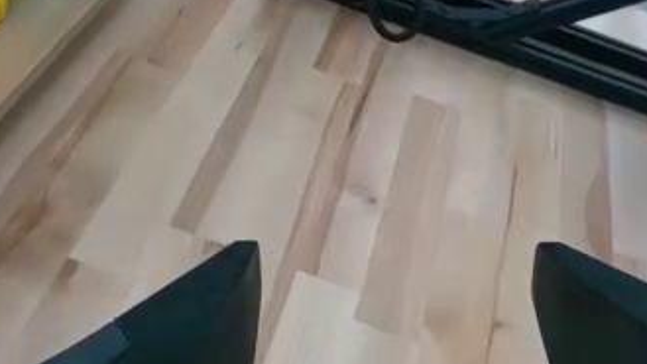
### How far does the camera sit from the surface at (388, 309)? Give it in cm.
roughly 41.9cm

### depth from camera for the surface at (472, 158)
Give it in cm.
roughly 51.9cm

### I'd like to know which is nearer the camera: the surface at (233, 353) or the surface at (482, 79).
the surface at (233, 353)

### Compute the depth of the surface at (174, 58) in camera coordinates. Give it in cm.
roughly 51.2cm

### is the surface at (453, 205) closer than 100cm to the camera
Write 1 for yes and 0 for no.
1

